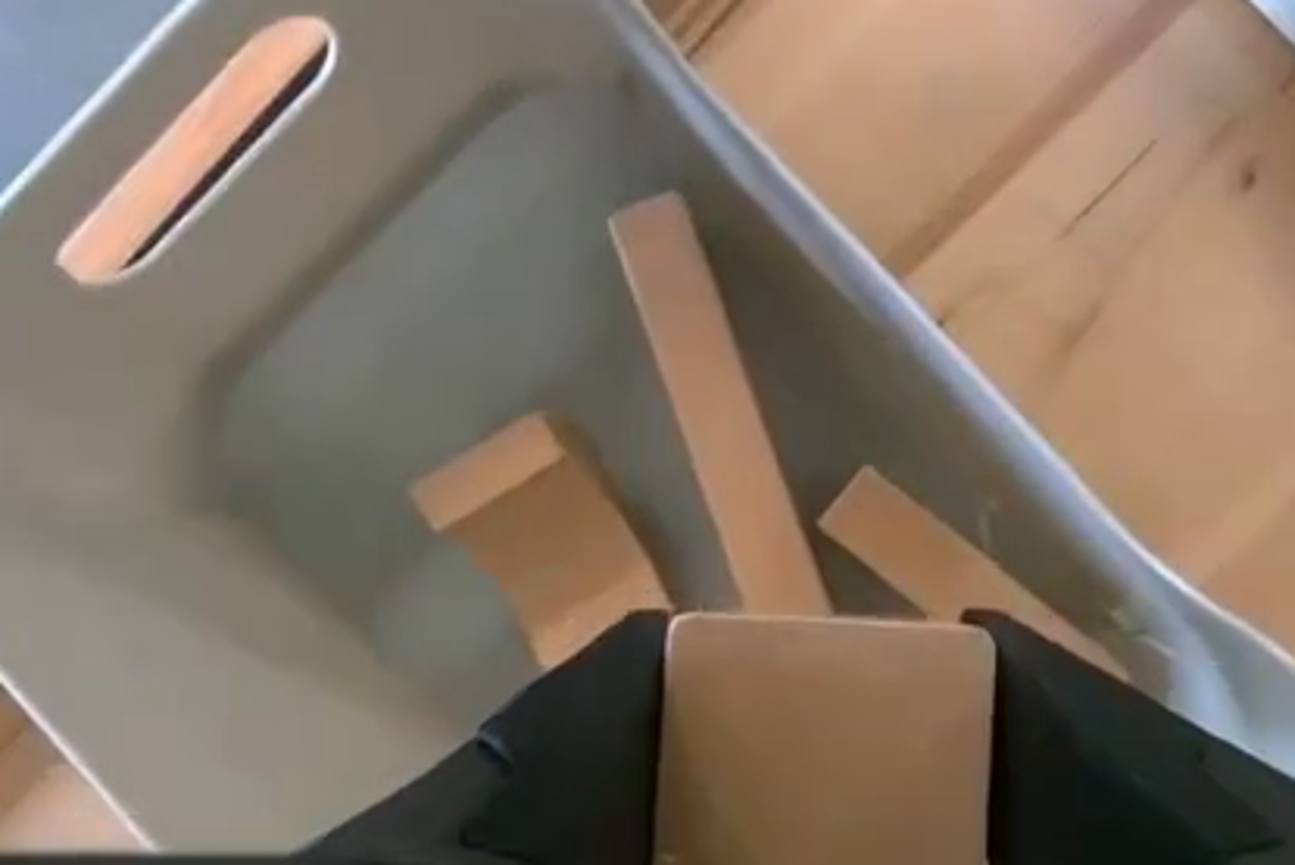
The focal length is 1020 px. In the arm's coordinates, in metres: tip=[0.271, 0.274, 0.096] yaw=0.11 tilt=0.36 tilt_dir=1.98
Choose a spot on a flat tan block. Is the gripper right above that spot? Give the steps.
Flat tan block: at (819, 782)
Where the gripper would land: (827, 664)
Gap right in the picture ≈ 0.000 m
Gap up in the picture ≈ -0.007 m
Picture right, in the arm's axes = (cos(yaw), sin(yaw)) = (cos(0.11), sin(0.11)) = (0.994, 0.110)
Picture up, in the arm's axes = (-sin(yaw), cos(yaw)) = (-0.110, 0.994)
Move = gap right × picture right + gap up × picture up = 0.000 × (0.994, 0.110) + (-0.007) × (-0.110, 0.994) = (0.001, -0.007) m
Target = tip + move = (0.271, 0.274) + (0.001, -0.007) = (0.272, 0.267) m
Distance to move = √(0.001² + (-0.007)²) = 0.007 m
Lined up (within 0.02 m)? 0.007 < 0.02, so yes
